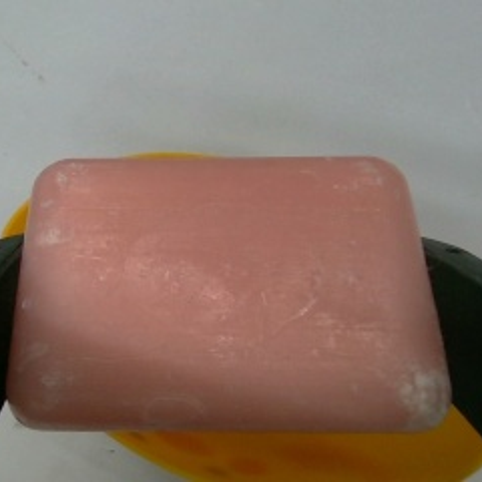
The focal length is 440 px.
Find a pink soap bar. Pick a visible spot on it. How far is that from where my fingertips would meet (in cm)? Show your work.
Where the fingertips would meet: pixel (212, 266), depth ≈ 11.2 cm
Pink soap bar: pixel (227, 310), depth ≈ 7.1 cm
Forward = object depth - fingertip depth = 7.1 - 11.2 = -4.1 cm
Right of the fingertips ≈ -0.1 cm
Down from the fingertips ≈ 0.5 cm
Straight-line distance = √(forward² + right² + down²) = √((-4.1)² + (-0.1)² + 0.5²) = 4.1 cm
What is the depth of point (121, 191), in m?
0.080
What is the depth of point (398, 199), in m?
0.077
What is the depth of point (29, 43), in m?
0.219
